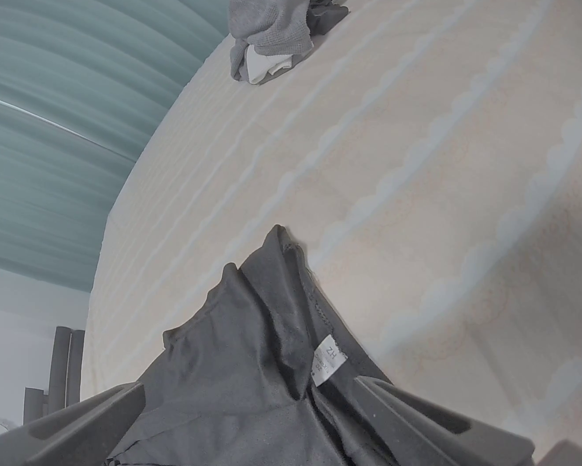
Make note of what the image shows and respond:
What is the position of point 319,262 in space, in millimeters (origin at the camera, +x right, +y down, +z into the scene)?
(22, 21, 170)

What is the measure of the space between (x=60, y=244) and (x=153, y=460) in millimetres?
2236

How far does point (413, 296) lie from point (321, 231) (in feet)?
0.269

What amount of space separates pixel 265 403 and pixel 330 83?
0.320m

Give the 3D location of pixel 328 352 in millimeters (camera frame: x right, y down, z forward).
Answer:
(26, 75, 135)

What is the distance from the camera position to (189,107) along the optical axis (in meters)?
0.709

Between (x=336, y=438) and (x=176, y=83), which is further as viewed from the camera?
(x=176, y=83)

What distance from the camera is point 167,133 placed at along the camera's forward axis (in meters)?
0.794

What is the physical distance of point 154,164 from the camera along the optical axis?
714 mm

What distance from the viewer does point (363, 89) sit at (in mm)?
213

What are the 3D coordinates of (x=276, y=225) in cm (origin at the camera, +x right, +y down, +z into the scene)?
(-1.2, -0.6, 19.7)

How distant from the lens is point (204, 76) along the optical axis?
80.3cm

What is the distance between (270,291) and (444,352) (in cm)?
12.7

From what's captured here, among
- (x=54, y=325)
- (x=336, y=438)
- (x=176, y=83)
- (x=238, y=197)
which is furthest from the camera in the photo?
(x=54, y=325)

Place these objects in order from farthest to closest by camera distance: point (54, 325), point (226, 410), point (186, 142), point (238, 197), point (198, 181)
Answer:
point (54, 325) > point (186, 142) > point (198, 181) > point (238, 197) > point (226, 410)

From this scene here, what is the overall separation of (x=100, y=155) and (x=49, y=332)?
5.858 ft

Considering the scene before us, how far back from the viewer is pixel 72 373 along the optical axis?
1.167 m

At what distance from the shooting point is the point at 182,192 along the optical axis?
40.2cm

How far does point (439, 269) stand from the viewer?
0.122 metres

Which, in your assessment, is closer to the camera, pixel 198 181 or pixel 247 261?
pixel 247 261

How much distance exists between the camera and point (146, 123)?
121.5 centimetres

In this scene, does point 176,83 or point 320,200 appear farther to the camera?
point 176,83

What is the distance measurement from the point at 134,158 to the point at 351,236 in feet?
5.494
